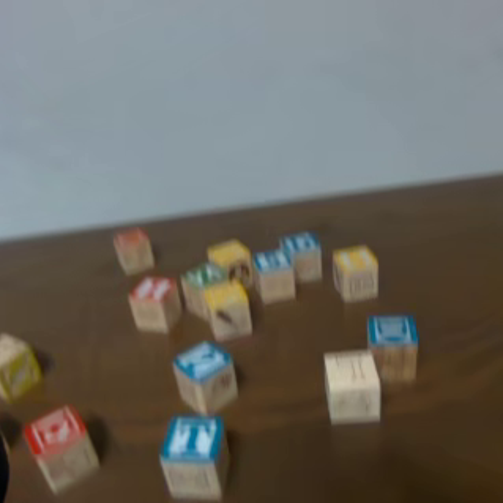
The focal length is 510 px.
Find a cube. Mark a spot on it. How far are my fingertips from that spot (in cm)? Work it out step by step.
Where the fingertips would meet: at (258, 469), depth ~ 9.5 cm
Cube: at (196, 454), depth ~ 27.0 cm
Ahead = object depth - fingertip depth = 27.0 - 9.5 = 17.5 cm
Right of the fingertips ~ -3.3 cm
Down from the fingertips ~ 5.7 cm
Distance = sqrt(ahead**2 + right**2 + down**2) = sqrt(17.5**2 + (-3.3)**2 + 5.7**2) = 18.7 cm
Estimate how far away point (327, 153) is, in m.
0.601
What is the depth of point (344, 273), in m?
0.418
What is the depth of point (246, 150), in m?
0.589
